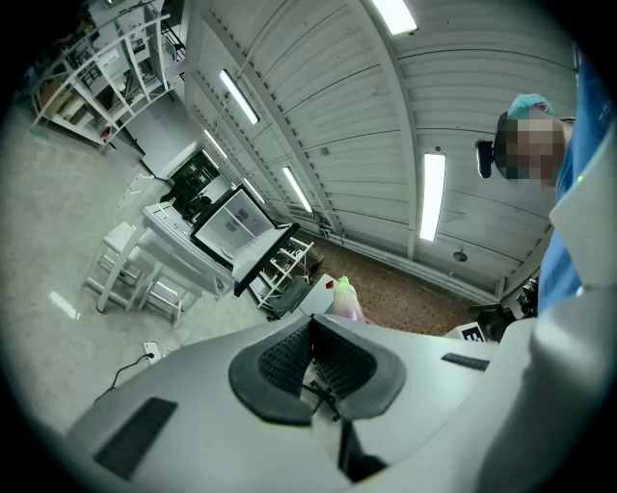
<question>In three-dimensional space, how far apart are point [384, 217] and point [182, 312] in feet? No need to be exact.</question>
<answer>About 11 feet.</answer>
<question>In three-dimensional space, how far apart are point [382, 263] and point [302, 256] in feet? No need to be exact.</question>
<answer>About 6 feet.</answer>
<question>In three-dimensional space, how far apart are point [322, 139] and point [336, 262] in feet? No need to be exact.</question>
<answer>About 9 feet.</answer>
<question>Quick one: depth of point [384, 217] in feet? No need to be exact.</question>
<answer>About 8 feet.</answer>
<question>In terms of distance to the camera, which is greater: point [302, 256] or point [322, 139]?</question>
<answer>Point [302, 256].</answer>
<question>Tell me how far into the scene point [182, 312] sits, measured from the camera. Measure in feet. No need to be exact.</question>
<answer>About 3 feet.</answer>
<question>Point [336, 262] vs point [188, 304]: how much deeper into the scene is the first in feet? No need to be exact.</question>
<answer>About 9 feet.</answer>
